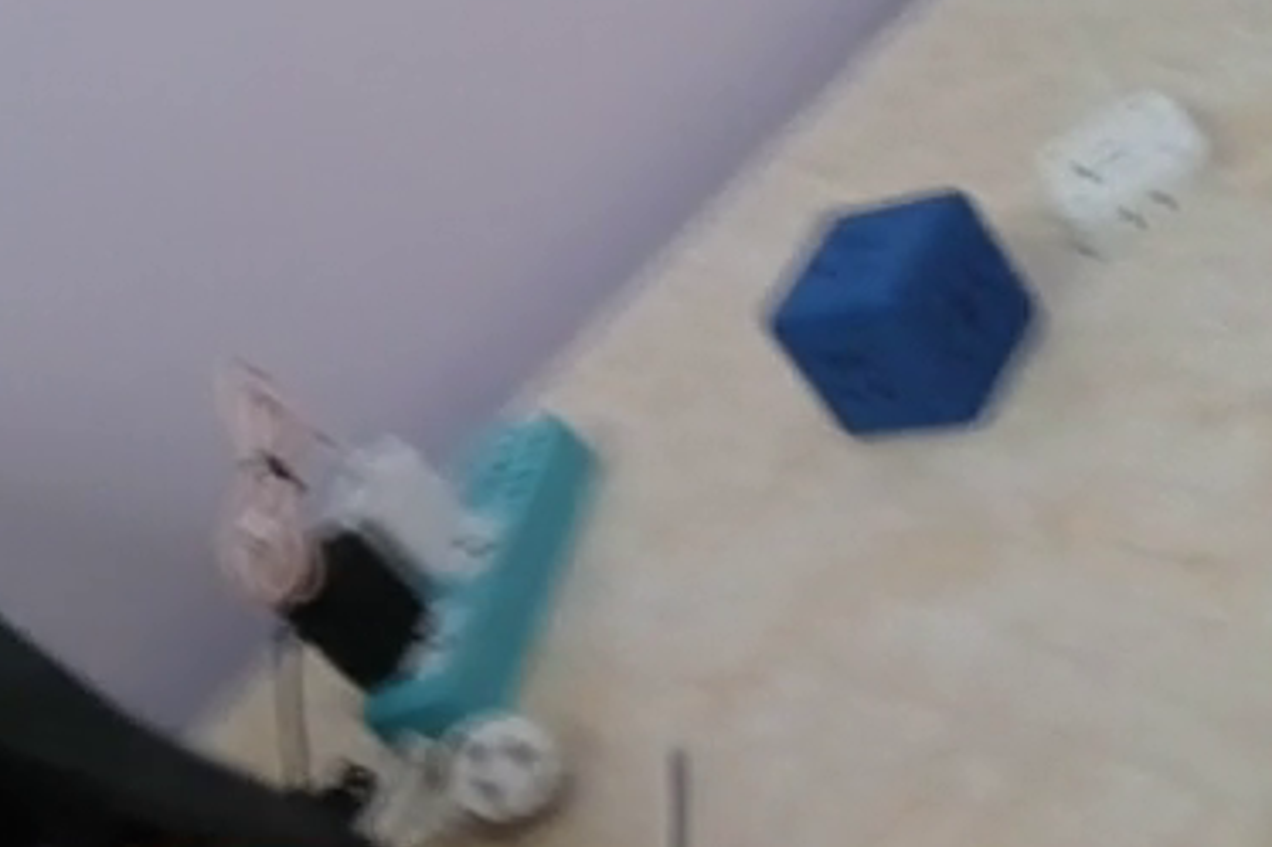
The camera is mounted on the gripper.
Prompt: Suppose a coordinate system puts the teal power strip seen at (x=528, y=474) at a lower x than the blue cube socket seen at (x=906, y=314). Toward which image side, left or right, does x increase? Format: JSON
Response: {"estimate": "right"}

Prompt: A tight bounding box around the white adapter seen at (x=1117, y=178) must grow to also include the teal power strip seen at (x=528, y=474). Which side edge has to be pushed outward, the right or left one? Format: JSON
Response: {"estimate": "left"}

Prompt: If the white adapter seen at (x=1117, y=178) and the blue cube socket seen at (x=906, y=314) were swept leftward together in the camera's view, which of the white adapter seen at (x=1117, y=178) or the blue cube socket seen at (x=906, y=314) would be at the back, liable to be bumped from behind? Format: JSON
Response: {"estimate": "the white adapter"}

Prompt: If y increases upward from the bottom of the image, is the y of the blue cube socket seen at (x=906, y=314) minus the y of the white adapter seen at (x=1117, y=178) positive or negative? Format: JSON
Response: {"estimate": "negative"}

